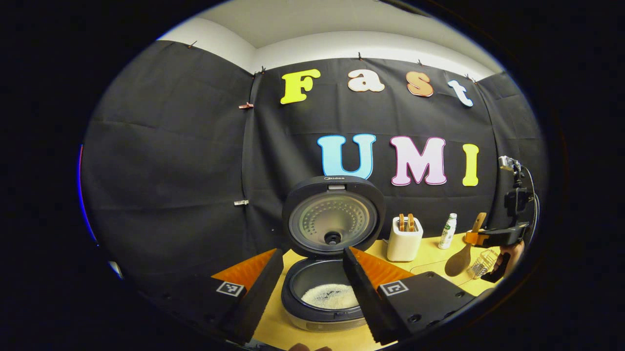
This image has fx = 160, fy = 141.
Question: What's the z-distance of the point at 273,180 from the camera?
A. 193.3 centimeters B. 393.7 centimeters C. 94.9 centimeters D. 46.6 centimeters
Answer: C

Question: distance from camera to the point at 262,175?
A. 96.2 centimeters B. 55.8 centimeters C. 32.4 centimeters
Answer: A

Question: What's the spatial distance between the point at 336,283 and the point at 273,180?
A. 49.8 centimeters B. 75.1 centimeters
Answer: B

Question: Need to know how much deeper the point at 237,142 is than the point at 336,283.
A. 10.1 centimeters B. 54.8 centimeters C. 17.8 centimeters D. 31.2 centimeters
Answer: B

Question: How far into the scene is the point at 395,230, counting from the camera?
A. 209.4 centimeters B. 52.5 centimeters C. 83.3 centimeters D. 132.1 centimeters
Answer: B

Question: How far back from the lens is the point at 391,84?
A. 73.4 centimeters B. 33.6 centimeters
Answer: A

